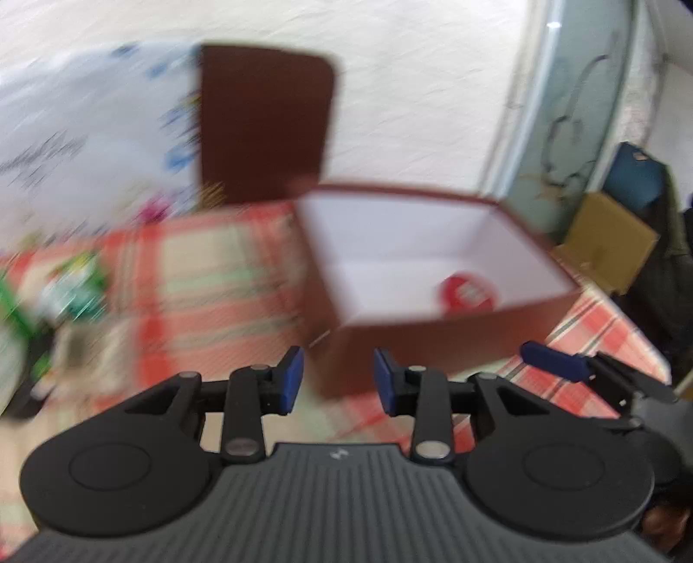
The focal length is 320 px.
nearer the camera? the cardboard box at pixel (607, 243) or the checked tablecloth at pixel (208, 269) checked tablecloth
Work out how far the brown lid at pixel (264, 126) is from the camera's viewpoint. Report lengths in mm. 409
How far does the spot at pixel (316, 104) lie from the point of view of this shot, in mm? 425
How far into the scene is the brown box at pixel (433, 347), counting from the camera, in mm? 231
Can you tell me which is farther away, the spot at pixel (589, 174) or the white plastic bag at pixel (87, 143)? spot at pixel (589, 174)
